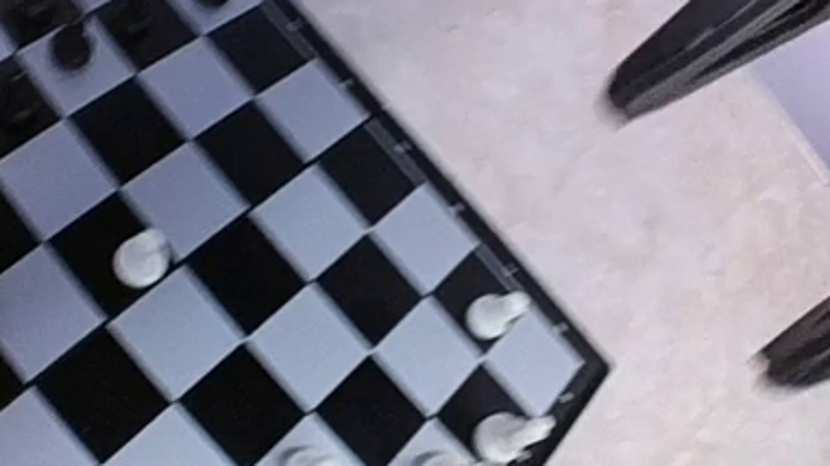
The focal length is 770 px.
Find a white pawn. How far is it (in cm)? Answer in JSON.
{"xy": [493, 316], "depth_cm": 28.0}
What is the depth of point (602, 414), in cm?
31.4
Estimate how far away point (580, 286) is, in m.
0.334
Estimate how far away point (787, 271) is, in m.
0.409
